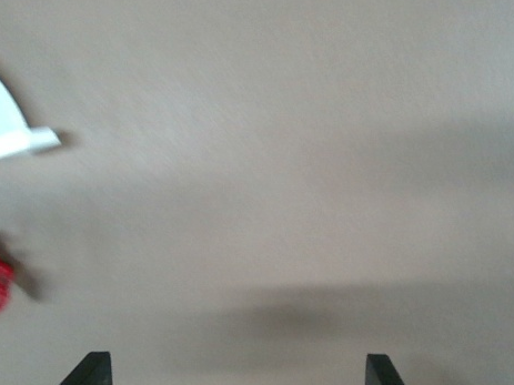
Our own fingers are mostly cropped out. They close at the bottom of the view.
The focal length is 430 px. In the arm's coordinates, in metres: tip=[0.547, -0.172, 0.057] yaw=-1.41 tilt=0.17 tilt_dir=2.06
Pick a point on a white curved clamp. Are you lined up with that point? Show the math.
White curved clamp: pixel (3, 134)
Where the gripper would land: (266, 313)
Offset right in the image: about -0.130 m
Offset up in the image: about 0.096 m
Image right, in the arm's axes = (cos(yaw), sin(yaw)) = (cos(-1.41), sin(-1.41)) = (0.160, -0.987)
Image up, in the arm's axes = (-sin(yaw), cos(yaw)) = (0.987, 0.160)
Move = offset right * image right + offset up * image up = -0.130 * (0.160, -0.987) + 0.096 * (0.987, 0.160) = (0.074, 0.144) m
New position = tip + move = (0.547, -0.172) + (0.074, 0.144) = (0.621, -0.028) m
Length of the move = sqrt(0.074^2 + 0.144^2) = 0.162 m
Lined up (within 0.02 m)? 0.162 >= 0.02, so no
